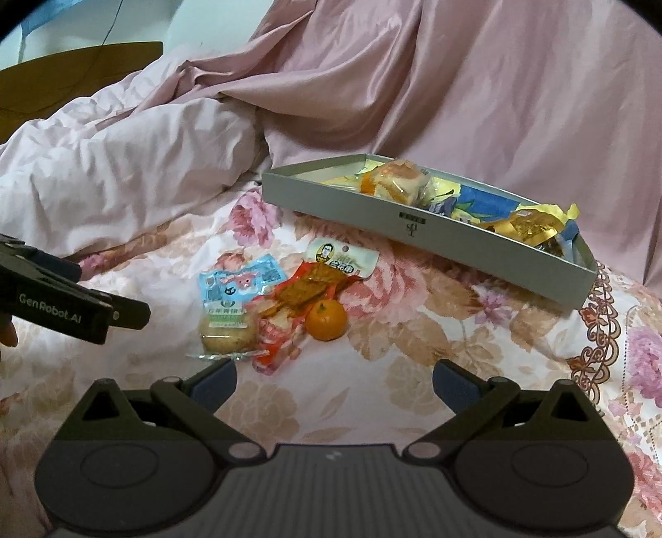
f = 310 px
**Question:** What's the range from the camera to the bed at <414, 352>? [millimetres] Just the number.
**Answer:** 246

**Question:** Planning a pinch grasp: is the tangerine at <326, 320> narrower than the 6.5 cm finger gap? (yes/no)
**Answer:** Yes.

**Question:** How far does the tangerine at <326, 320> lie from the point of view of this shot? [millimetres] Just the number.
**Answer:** 250

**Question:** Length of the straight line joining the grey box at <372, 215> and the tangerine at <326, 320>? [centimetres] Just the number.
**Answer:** 10.0

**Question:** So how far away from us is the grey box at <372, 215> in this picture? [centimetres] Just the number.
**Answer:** 26.4

